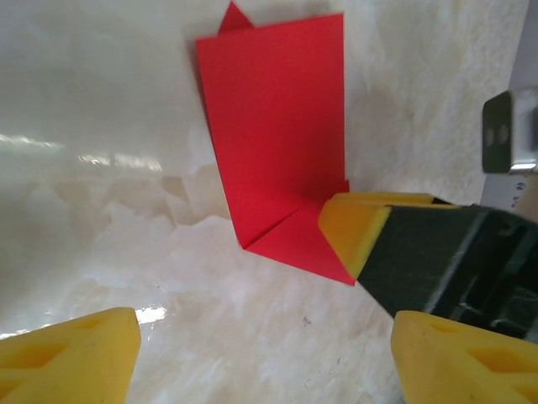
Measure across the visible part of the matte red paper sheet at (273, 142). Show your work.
Actual size: about 11.9 cm
Endpoints: (269, 26), (279, 261)
Size in the image = sqrt((279 - 269)^2 + (261 - 26)^2) = 235 px
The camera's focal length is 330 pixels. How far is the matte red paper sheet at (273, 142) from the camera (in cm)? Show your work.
Distance = focal length * actual size / size in the image = 330 * 11.9 / 235 = 16.7 cm
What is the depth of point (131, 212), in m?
0.120
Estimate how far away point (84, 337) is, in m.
0.073
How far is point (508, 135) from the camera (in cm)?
15.2
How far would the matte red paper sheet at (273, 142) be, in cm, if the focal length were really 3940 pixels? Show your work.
Distance = focal length * actual size / size in the image = 3940 * 11.9 / 235 = 199.5 cm
